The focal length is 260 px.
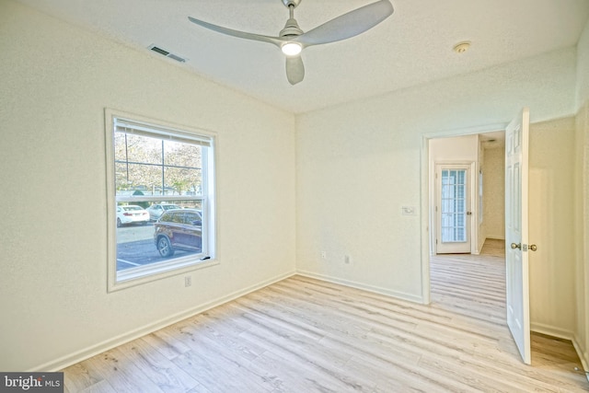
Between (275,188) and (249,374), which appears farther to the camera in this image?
(275,188)

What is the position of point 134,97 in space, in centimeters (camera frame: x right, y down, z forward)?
(-155, -96, 252)

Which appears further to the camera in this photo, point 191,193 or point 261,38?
point 191,193

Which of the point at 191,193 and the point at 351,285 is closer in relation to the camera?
the point at 191,193

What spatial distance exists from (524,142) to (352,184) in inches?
80.7

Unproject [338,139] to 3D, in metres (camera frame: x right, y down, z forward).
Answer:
(0.68, -0.88, 4.01)

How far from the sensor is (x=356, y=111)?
381 cm

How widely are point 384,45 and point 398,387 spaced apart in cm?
280

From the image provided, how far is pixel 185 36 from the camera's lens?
2.26m

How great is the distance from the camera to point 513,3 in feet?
6.13

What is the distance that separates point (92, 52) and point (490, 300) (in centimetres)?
504

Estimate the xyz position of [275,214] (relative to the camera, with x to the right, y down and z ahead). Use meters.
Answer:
(-0.30, 0.29, 4.15)

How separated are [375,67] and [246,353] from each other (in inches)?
122

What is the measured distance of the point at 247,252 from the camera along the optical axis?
3674 mm

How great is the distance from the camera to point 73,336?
2.13 meters

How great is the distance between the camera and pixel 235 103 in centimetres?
348

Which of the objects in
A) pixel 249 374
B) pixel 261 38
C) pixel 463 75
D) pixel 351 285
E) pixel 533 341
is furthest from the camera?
pixel 351 285

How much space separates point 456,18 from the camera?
2025mm

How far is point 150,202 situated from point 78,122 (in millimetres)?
926

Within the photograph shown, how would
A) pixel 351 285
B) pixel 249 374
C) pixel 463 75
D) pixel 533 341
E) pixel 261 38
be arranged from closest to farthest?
pixel 261 38, pixel 249 374, pixel 533 341, pixel 463 75, pixel 351 285

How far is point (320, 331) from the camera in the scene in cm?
259

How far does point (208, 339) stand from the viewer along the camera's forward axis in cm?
247

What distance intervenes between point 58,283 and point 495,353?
12.0 ft
